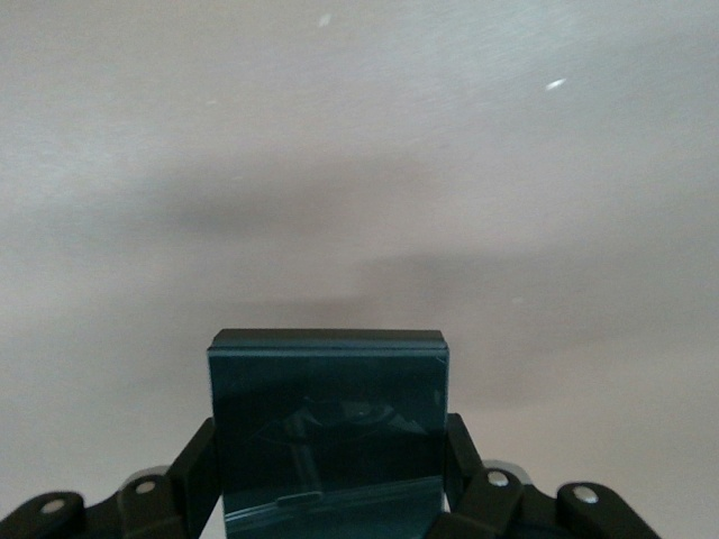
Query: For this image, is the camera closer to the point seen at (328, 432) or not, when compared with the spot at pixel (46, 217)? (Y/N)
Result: Y.
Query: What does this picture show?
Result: A dark, glossy, flat-faced object sits between two black jointed arms at the bottom of the view, in front of a plain pale grey surface with faint shadows.
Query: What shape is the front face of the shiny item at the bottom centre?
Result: Its visible front face is roughly rectangular.
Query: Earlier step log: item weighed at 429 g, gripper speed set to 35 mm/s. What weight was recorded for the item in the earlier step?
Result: The recorded weight was 429 g.
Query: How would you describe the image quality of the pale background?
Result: It looks soft and slightly grainy, with few sharp details.
